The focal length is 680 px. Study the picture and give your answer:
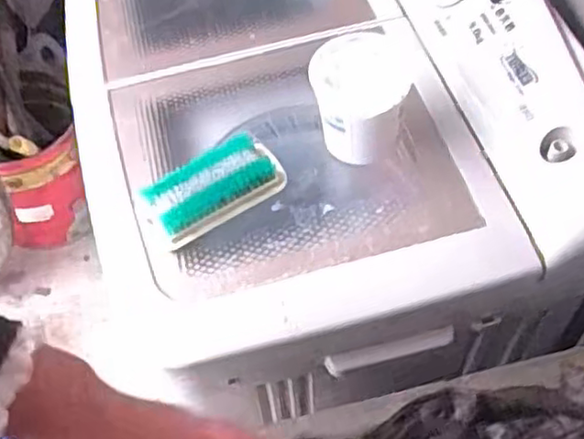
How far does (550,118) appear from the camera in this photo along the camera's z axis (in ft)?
1.984

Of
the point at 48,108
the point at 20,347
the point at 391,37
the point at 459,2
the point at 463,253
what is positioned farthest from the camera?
the point at 48,108

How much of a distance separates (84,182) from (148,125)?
39.53 inches

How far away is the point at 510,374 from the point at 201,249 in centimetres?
28.7

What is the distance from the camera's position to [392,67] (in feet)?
2.069

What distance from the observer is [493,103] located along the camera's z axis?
0.645m

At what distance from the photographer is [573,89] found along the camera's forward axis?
600 millimetres

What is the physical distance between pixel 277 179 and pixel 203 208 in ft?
0.240

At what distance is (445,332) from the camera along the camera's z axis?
60.1 cm

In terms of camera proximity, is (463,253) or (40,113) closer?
(463,253)

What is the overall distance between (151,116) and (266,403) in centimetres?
33.3

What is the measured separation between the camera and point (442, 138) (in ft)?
2.078

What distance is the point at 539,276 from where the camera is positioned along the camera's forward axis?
1.907 feet

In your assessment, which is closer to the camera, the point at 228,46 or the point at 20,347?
the point at 20,347

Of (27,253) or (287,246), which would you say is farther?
(27,253)

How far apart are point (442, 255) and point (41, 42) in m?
1.343

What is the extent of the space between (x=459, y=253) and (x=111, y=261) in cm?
130.8

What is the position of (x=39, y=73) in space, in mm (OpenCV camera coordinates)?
(-554, -321, 1520)

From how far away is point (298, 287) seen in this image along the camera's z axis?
0.579 meters

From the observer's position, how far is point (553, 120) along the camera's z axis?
60.2 cm

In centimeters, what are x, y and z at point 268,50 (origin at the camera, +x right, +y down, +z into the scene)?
(-2.6, -18.6, 75.5)

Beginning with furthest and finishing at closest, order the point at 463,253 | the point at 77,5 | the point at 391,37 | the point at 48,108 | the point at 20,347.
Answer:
the point at 48,108 → the point at 77,5 → the point at 391,37 → the point at 463,253 → the point at 20,347

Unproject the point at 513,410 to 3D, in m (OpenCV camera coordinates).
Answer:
(0.175, 0.150, 0.535)
